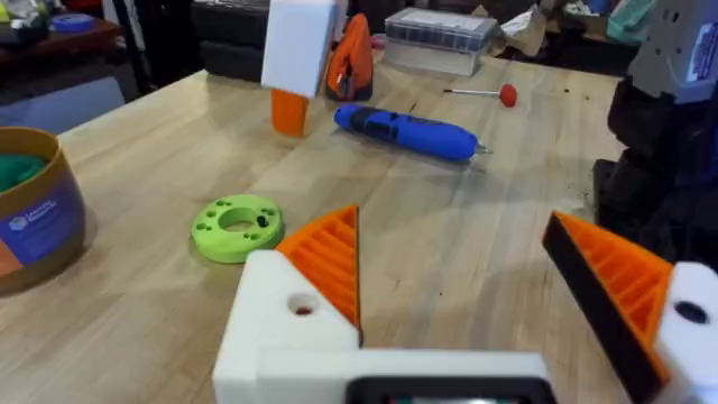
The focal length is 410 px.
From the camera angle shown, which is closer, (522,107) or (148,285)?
(148,285)

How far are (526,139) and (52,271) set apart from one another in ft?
1.967

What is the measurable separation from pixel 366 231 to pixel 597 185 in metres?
0.295

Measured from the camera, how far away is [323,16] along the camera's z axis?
242mm

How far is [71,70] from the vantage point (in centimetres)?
144.5

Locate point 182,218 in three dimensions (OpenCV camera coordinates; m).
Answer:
(-0.187, 0.013, 0.440)

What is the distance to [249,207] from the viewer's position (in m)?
0.426

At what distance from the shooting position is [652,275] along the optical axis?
6.19 inches

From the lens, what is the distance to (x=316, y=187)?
0.493m

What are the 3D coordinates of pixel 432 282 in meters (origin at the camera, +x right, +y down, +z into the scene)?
(0.071, 0.071, 0.379)

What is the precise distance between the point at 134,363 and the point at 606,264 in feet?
1.037

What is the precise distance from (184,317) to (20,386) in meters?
0.113

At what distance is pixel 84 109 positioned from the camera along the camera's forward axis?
132.8 cm

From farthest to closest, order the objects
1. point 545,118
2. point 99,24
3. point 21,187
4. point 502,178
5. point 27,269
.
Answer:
point 99,24 → point 545,118 → point 502,178 → point 27,269 → point 21,187

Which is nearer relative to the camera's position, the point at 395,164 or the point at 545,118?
the point at 395,164

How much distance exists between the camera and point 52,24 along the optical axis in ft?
4.379

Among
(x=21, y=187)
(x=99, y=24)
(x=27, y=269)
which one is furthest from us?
(x=99, y=24)

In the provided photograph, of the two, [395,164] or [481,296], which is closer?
[481,296]

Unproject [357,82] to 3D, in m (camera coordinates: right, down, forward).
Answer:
(0.002, -0.202, 0.667)

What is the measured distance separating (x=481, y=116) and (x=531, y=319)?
1.326 feet

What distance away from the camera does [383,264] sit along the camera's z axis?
1.293 ft

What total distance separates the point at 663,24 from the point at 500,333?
0.287 meters

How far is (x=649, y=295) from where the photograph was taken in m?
0.149
